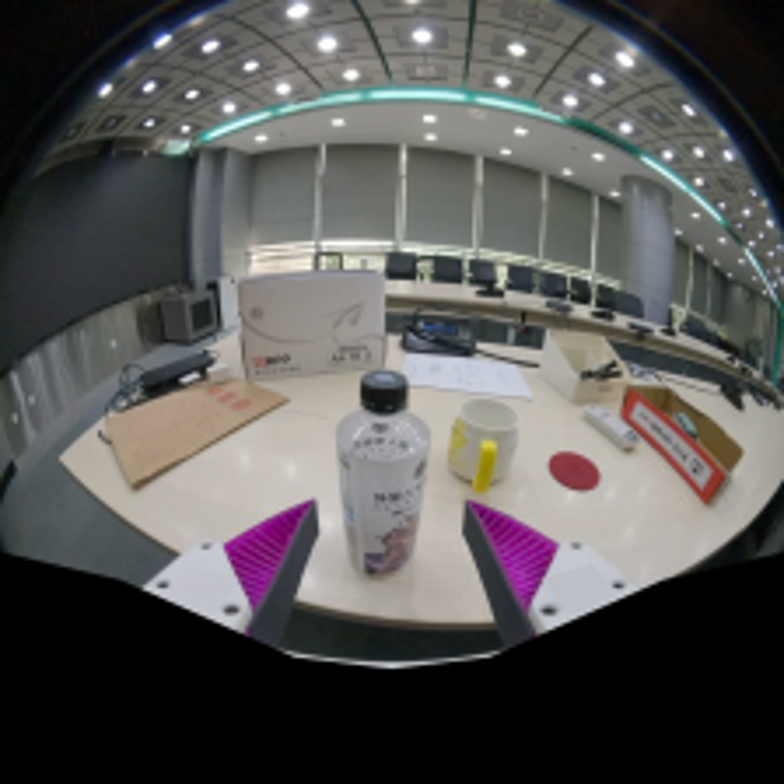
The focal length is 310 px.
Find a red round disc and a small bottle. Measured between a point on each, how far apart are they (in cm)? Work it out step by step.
Red round disc: at (568, 470), depth ≈ 38.9 cm
Small bottle: at (383, 449), depth ≈ 18.8 cm
Offset across the image ≈ 27.8 cm
Depth offset = 38.9 − 18.8 = 20.1 cm
Total distance = √(offset across the image² + depth offset²) = √(27.8² + 20.1²) = 34.3 cm
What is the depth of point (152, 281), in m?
2.762
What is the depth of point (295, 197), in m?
4.204
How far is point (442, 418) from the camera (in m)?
0.522
